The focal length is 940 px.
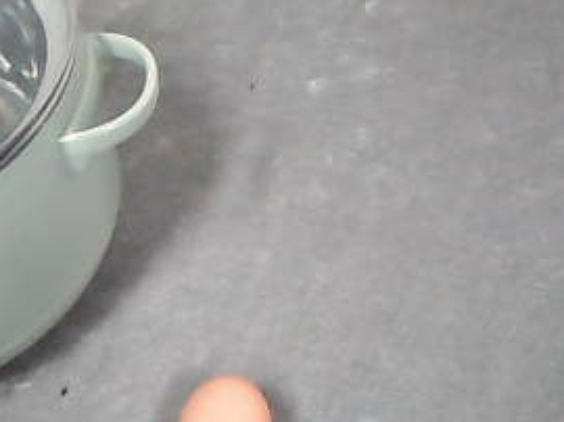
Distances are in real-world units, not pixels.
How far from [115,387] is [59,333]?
0.151ft

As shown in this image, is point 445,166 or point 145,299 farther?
point 445,166

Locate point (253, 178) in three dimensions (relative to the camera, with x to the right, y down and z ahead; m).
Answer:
(-0.016, -0.019, 0.546)

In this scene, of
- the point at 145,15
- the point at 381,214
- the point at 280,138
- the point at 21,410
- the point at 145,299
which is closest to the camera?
the point at 21,410

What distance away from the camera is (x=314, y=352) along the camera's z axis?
472 millimetres

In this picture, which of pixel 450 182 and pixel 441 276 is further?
pixel 450 182

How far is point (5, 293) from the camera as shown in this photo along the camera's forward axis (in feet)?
1.345

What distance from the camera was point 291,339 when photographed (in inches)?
18.77

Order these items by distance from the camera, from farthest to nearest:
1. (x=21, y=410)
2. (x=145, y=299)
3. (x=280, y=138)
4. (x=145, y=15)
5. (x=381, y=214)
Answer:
1. (x=145, y=15)
2. (x=280, y=138)
3. (x=381, y=214)
4. (x=145, y=299)
5. (x=21, y=410)

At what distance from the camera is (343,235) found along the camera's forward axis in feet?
1.703

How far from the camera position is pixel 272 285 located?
0.498 metres

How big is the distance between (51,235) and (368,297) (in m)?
0.170

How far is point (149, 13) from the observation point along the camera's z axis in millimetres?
641

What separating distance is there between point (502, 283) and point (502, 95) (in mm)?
139

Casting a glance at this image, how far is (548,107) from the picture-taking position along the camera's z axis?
578 millimetres

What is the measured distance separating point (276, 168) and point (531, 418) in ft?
0.656

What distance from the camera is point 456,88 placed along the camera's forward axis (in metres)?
0.590

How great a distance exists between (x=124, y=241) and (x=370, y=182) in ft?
0.471

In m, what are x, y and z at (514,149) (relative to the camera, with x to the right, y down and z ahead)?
(0.132, -0.035, 0.557)

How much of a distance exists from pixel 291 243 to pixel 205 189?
0.063 m

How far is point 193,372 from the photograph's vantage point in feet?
1.523

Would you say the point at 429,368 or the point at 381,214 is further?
the point at 381,214

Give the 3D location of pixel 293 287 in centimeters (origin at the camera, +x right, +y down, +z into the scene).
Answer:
(0.6, 4.0, 49.7)
